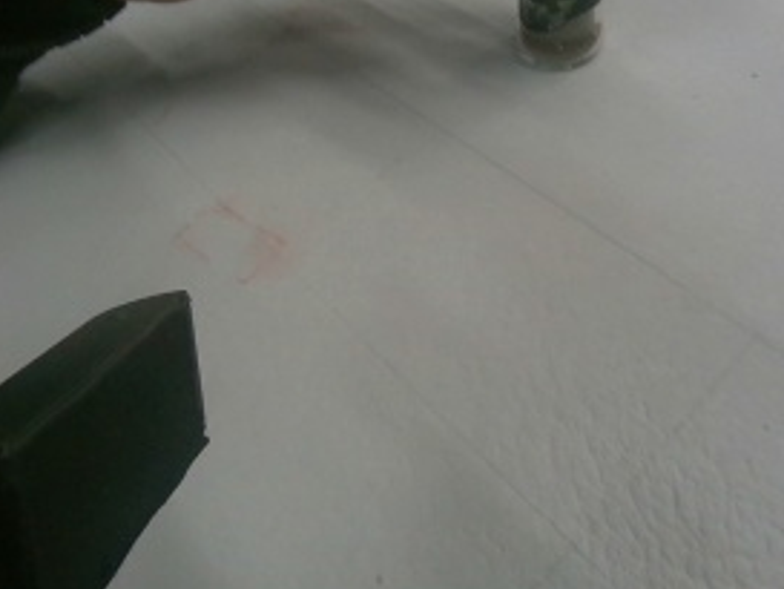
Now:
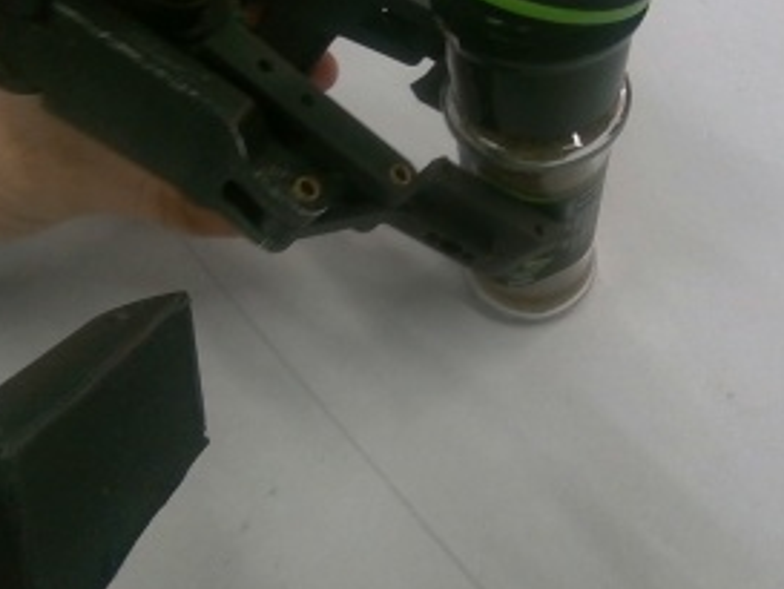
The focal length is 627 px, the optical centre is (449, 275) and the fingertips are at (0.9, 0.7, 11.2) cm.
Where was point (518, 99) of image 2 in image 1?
out of view
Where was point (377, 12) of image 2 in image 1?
out of view
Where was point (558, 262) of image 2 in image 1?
[580, 4]
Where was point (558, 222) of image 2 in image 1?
out of view
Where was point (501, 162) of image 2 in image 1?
out of view
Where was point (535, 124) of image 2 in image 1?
out of view
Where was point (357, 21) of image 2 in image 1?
out of view
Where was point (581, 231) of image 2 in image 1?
out of view
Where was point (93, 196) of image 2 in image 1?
out of view
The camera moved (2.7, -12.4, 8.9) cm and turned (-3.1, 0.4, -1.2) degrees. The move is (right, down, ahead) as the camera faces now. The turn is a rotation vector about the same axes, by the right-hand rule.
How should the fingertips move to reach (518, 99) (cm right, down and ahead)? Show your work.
Same point in image 1: out of view, so can't triangulate
Estimated depth ≈ 11.9 cm
Right of the camera = (x − centre x) × depth / focal length = (518 − 449) × 11.9 / 627 = 1.3 cm
Down from the camera = (y − centre y) × depth / focal length = (99 − 275) × 11.9 / 627 = -3.3 cm
Offset = (right, down, depth) − fingertips = (1.3, -3.3, 11.9) − (0.9, 0.7, 11.2) = (0.4, -4.0, 0.7) cm
Between the fingers? no
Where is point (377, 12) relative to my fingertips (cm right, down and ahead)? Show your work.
Same point in image 1: out of view, so can't triangulate
Estimated depth ≈ 15.2 cm
Right of the camera = (x − centre x) × depth / focal length = (377 − 449) × 15.2 / 627 = -1.7 cm
Down from the camera = (y − centre y) × depth / focal length = (12 − 275) × 15.2 / 627 = -6.4 cm
Offset = (right, down, depth) − fingertips = (-1.7, -6.4, 15.2) − (0.9, 0.7, 11.2) = (-2.6, -7.1, 4.0) cm
Between the fingers? no
